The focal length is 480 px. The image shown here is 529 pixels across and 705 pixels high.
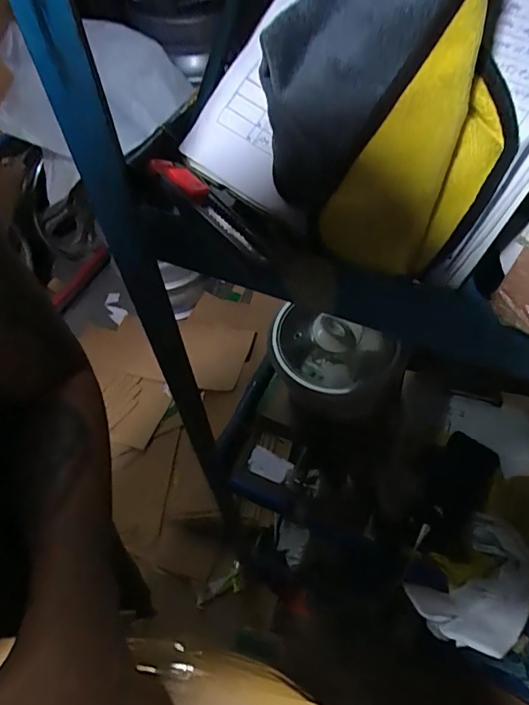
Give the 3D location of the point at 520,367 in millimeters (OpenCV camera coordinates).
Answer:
(154, 9, 287)

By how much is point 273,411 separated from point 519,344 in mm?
604

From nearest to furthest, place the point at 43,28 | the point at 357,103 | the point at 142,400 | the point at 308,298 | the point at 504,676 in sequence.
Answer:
the point at 43,28 < the point at 357,103 < the point at 308,298 < the point at 504,676 < the point at 142,400

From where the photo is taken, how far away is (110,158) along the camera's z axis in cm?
30.6

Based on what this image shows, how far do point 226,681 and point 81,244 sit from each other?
215.4 cm

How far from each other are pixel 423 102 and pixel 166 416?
1.472m

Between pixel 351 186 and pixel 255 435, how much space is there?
2.058 ft

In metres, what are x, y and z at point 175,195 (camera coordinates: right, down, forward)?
(-0.060, -0.107, 0.326)

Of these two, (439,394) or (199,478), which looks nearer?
(439,394)

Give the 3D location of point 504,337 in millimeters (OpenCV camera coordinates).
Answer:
(136, -8, 269)

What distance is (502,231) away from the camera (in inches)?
11.10

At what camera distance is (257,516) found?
1177 millimetres

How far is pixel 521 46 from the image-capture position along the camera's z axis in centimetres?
28.8

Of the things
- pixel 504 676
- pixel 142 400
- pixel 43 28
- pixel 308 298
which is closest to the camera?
pixel 43 28

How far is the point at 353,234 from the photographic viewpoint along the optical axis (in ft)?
0.981

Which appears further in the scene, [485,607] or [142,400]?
[142,400]

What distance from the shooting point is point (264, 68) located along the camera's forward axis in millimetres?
321

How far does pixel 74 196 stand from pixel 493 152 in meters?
2.053

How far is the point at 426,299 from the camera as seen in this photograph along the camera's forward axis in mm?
284

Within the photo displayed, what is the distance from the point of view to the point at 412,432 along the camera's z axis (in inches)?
31.04

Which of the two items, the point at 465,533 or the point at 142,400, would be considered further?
the point at 142,400

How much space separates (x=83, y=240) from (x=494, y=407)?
6.224 feet

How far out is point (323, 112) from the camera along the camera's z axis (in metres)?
0.308
